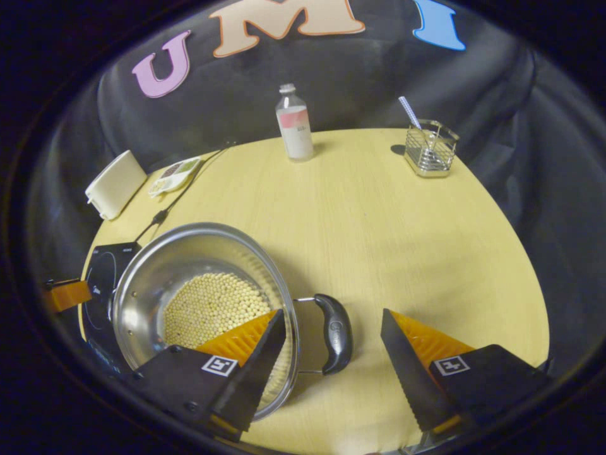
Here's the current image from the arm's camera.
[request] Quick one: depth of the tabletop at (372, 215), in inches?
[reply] about 11.5 inches
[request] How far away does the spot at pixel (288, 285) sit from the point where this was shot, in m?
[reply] about 0.244 meters
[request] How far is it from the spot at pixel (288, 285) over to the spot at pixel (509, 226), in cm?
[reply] about 38.2 centimeters
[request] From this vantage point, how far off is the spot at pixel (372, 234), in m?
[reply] about 0.268 meters
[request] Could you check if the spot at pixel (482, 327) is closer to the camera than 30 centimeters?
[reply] yes
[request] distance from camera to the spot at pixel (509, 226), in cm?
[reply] about 21.1 centimeters
